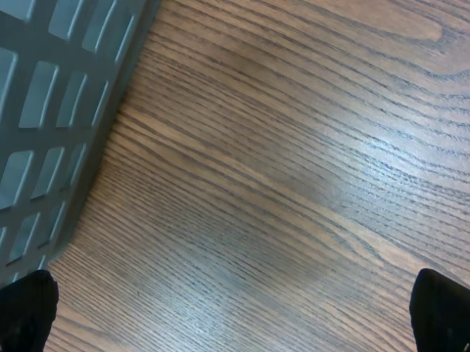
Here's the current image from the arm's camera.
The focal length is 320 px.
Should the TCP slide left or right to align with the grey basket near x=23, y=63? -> left
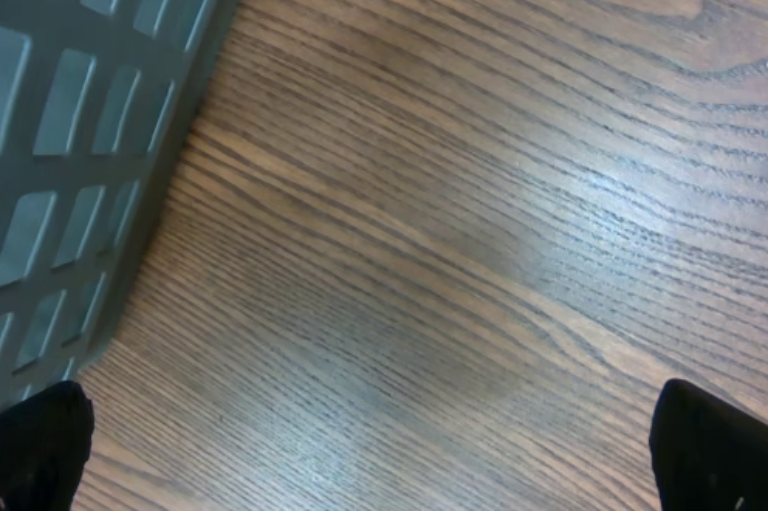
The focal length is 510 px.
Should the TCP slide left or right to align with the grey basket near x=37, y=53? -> left
